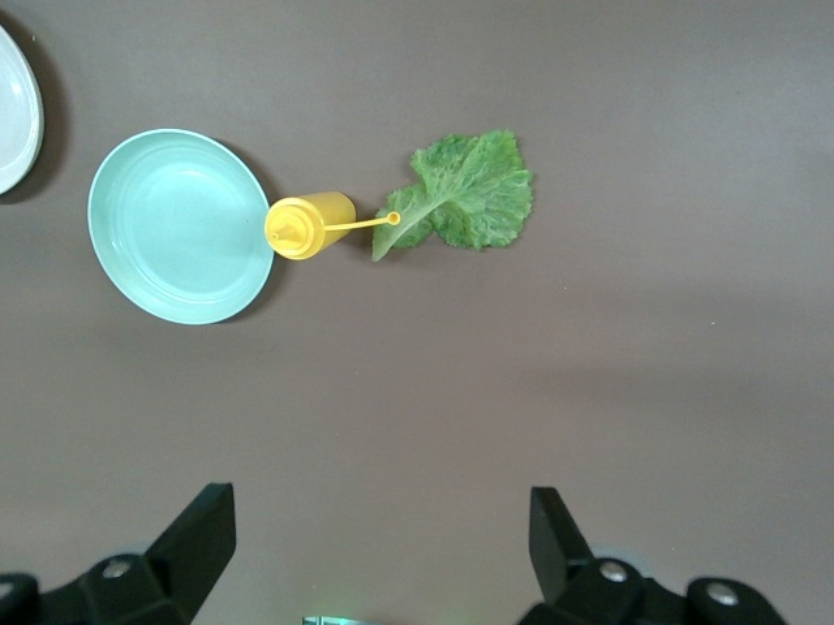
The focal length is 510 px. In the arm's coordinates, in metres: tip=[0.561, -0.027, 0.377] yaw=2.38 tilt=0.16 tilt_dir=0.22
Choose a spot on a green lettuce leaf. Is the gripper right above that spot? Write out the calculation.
Green lettuce leaf: pixel (471, 198)
Where the gripper would land: (439, 281)
Gap right in the picture ≈ 0.032 m
Gap up in the picture ≈ 0.086 m
Picture right, in the arm's axes = (cos(yaw), sin(yaw)) = (cos(2.38), sin(2.38)) = (-0.724, 0.690)
Picture up, in the arm's axes = (-sin(yaw), cos(yaw)) = (-0.690, -0.724)
Move = gap right × picture right + gap up × picture up = 0.032 × (-0.724, 0.690) + 0.086 × (-0.690, -0.724) = (-0.083, -0.040) m
Goal = tip + move = (0.561, -0.027) + (-0.083, -0.040) = (0.478, -0.067) m
Distance to move = √((-0.083)² + (-0.040)²) = 0.092 m
Lined up (within 0.02 m)? 0.092 ≥ 0.02, so no
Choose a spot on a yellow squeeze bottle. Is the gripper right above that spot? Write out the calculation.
Yellow squeeze bottle: pixel (305, 224)
Where the gripper would land: (439, 281)
Gap right in the picture ≈ -0.092 m
Gap up in the picture ≈ 0.071 m
Picture right, in the arm's axes = (cos(yaw), sin(yaw)) = (cos(2.38), sin(2.38)) = (-0.724, 0.690)
Picture up, in the arm's axes = (-sin(yaw), cos(yaw)) = (-0.690, -0.724)
Move = gap right × picture right + gap up × picture up = -0.092 × (-0.724, 0.690) + 0.071 × (-0.690, -0.724) = (0.018, -0.115) m
Goal = tip + move = (0.561, -0.027) + (0.018, -0.115) = (0.579, -0.142) m
Distance to move = √(0.018² + (-0.115)²) = 0.116 m
Lined up (within 0.02 m)? 0.116 ≥ 0.02, so no
